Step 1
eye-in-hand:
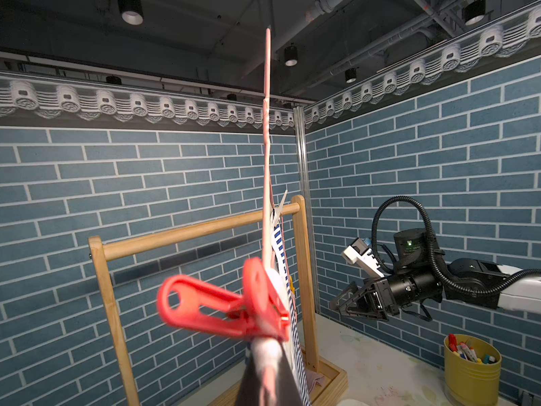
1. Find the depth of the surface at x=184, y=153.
74.6 cm
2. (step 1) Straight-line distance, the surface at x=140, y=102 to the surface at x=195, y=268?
50.6 cm
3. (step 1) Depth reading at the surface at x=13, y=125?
50.5 cm
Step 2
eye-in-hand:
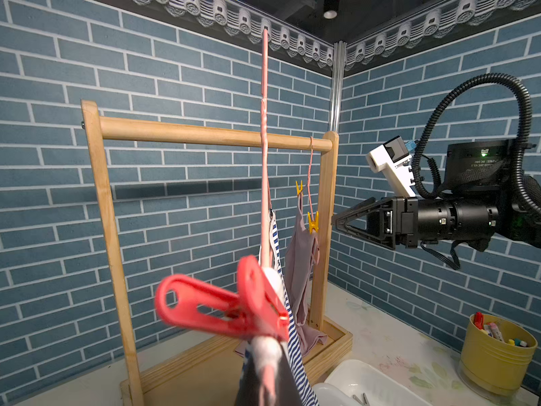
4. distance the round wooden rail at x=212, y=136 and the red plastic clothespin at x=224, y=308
36.1 cm
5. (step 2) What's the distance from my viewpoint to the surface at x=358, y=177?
94.5 cm
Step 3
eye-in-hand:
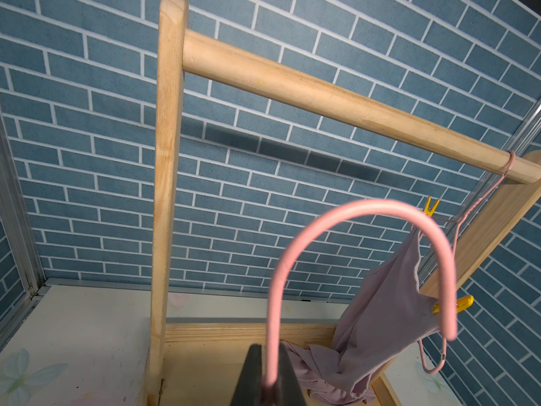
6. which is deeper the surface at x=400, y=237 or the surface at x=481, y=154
The surface at x=400, y=237
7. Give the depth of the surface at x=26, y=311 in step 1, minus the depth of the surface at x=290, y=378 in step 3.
44.1 cm
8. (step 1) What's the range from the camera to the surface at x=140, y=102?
65.9 cm
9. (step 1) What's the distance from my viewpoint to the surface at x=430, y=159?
72.7 cm
